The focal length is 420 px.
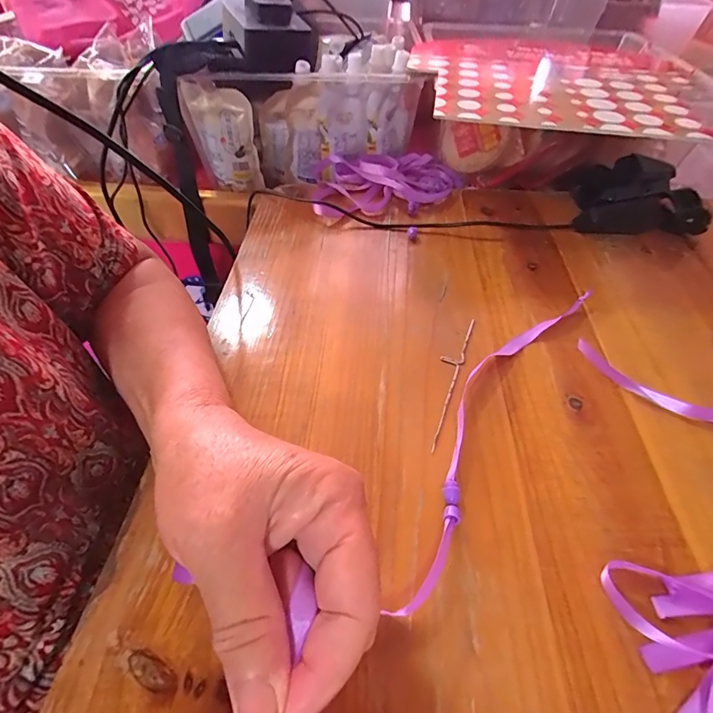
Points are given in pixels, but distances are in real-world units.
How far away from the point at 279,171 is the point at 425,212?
227 millimetres

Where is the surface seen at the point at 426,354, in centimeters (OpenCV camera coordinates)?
(5.2, -0.1, 30.7)

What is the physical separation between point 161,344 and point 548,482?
23.8cm

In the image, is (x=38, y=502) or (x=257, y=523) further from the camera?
(x=38, y=502)

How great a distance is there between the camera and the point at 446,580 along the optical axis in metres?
0.21

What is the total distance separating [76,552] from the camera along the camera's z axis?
24.3cm

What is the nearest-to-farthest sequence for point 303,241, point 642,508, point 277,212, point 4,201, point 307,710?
point 307,710
point 4,201
point 642,508
point 303,241
point 277,212

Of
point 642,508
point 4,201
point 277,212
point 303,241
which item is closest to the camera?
point 4,201

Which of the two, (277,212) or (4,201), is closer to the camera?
(4,201)

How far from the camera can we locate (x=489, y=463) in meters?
0.25

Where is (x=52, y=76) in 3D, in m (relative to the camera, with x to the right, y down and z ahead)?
(-0.364, -0.335, 0.499)

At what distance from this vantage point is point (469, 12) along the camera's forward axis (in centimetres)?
77.0

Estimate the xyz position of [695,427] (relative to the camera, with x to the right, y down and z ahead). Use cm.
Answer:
(21.8, 4.6, 26.9)

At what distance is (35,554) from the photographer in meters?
0.22

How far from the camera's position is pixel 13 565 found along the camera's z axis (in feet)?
0.68

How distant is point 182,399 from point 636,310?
1.136ft

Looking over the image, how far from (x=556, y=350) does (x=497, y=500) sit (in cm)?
13.3

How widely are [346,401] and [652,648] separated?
0.647 ft

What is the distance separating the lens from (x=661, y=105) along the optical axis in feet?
1.25

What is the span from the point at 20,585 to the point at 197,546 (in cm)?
15.3

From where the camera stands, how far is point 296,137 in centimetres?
49.9

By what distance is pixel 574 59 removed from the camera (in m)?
0.48
